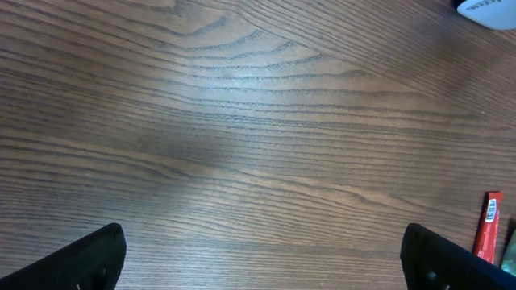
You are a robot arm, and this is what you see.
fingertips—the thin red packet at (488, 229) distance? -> 44.2 centimetres.
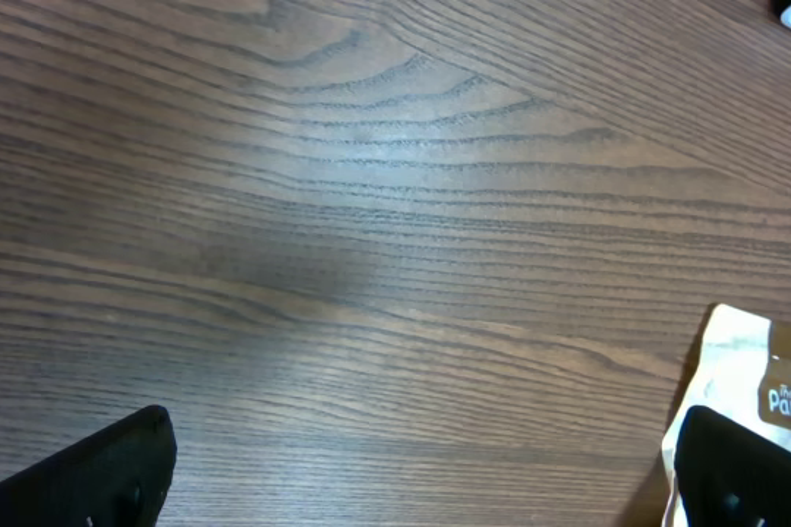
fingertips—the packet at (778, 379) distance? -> 37.4 centimetres.
